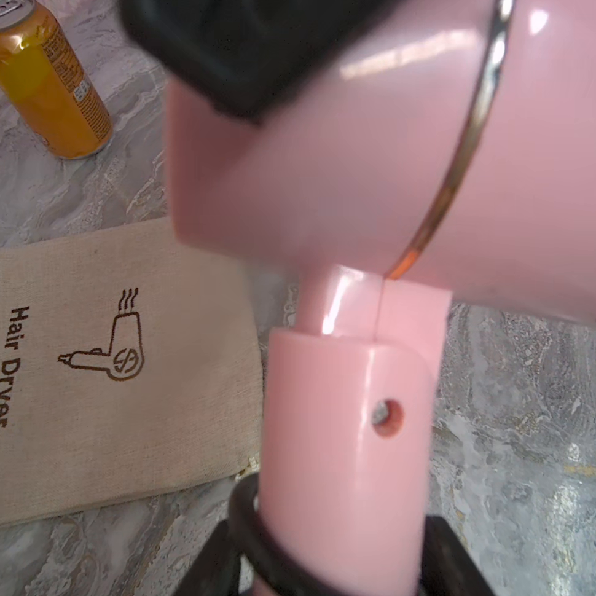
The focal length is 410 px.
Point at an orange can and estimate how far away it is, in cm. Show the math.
Location: (20, 47)
Opposite edges: (8, 96), (71, 48)
Apparent span = sqrt((71 - 8)^2 + (96 - 48)^2) = 79 px
Real span: about 6.2 cm
Distance from the camera = focal length * real span / apparent span = 410 * 6.2 / 79 = 32.2 cm
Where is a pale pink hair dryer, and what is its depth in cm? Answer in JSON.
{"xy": [573, 147], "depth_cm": 5.4}
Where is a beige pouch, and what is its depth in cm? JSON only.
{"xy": [86, 397], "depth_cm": 29.4}
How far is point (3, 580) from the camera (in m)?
0.25
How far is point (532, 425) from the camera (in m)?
0.28
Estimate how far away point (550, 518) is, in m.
0.25
